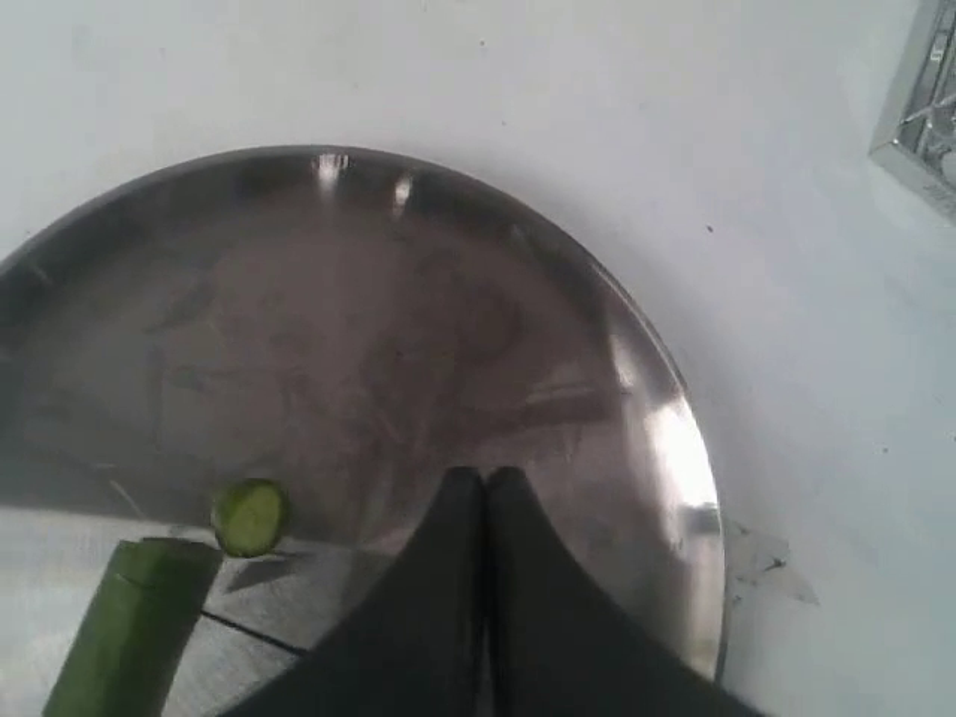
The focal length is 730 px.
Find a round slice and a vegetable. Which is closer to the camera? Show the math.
Round slice: pixel (250, 508), depth: about 22.5 cm
Vegetable: pixel (141, 619), depth: about 18.5 cm
Depths: 18.5 < 22.5
Closer: vegetable
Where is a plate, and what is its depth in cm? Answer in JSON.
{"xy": [336, 321], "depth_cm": 24.9}
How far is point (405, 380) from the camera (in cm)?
25.2
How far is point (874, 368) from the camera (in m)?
0.328
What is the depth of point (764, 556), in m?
0.287
